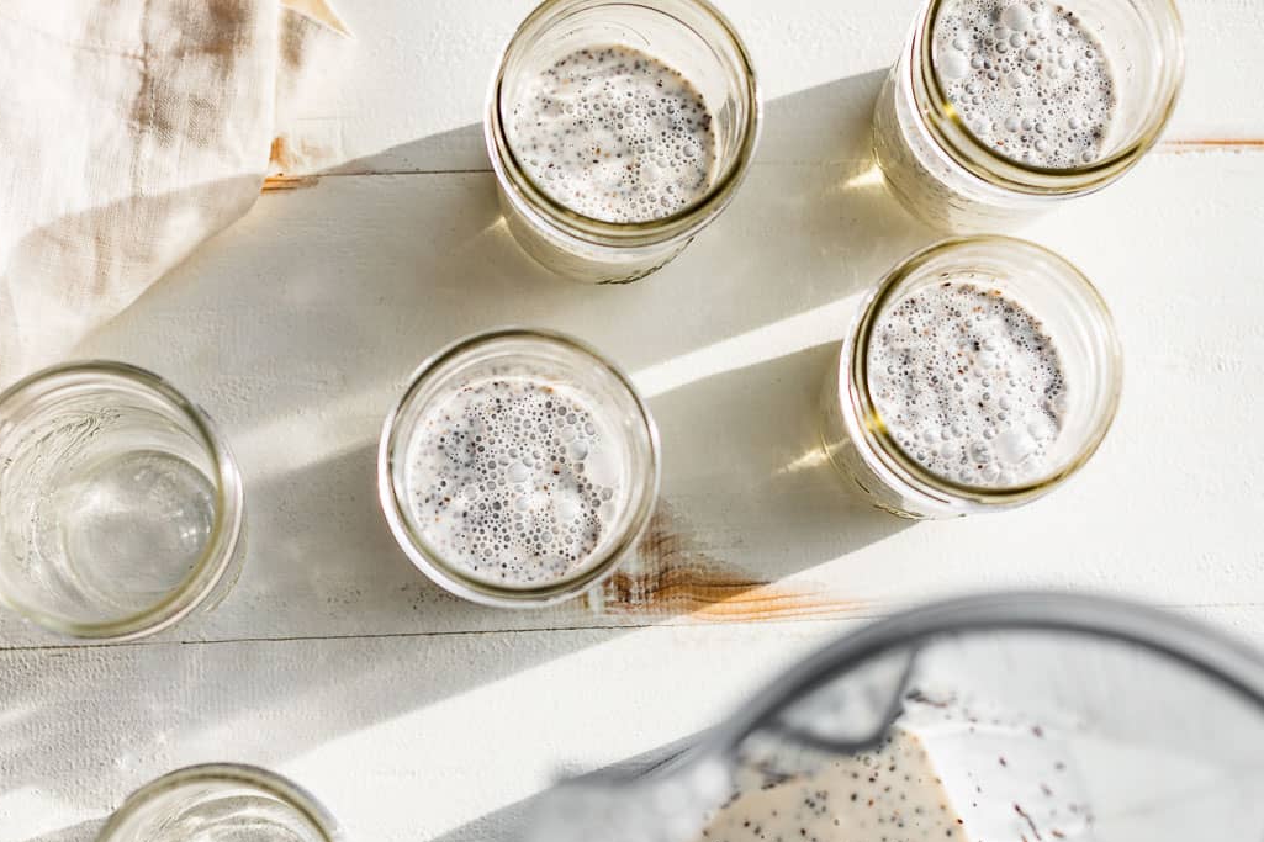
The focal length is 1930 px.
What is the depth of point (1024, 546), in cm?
53.2
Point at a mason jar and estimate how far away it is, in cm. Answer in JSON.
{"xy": [1059, 326], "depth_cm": 51.8}
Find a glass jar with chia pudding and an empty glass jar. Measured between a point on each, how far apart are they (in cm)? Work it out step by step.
Glass jar with chia pudding: pixel (974, 379), depth: about 51.8 cm
Empty glass jar: pixel (98, 502), depth: about 52.2 cm
Difference across the image: about 23.9 cm
Depth difference = 52.2 - 51.8 = 0.4 cm
Total distance = sqrt(difference across the image^2 + depth difference^2) = sqrt(23.9^2 + 0.4^2) = 23.9 cm
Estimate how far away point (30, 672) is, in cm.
52.5
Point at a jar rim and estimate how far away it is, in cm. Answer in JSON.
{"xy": [204, 564], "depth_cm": 48.2}
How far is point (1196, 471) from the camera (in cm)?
53.7
